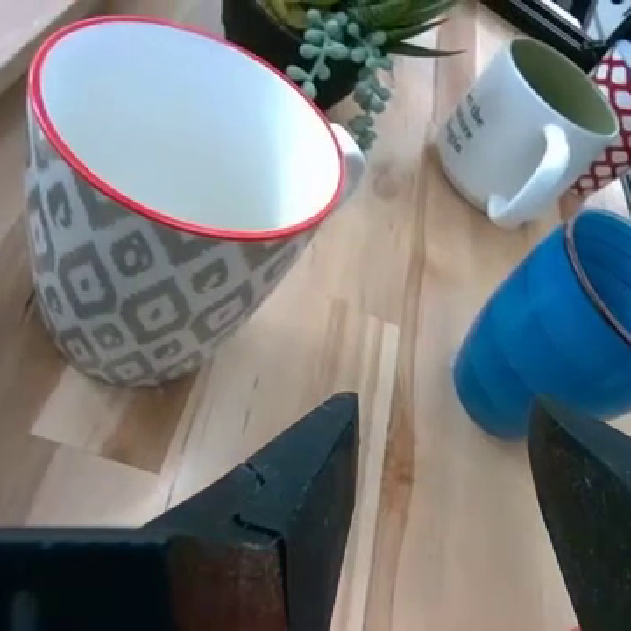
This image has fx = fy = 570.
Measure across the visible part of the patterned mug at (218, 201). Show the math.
Physical size ≈ 8.1 cm
Endpoints: (26, 198), (335, 204)
Apparent size = √((335 - 26)² + (204 - 198)²) = 309 px
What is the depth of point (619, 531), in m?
0.07
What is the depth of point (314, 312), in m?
0.28
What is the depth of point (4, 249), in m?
0.22
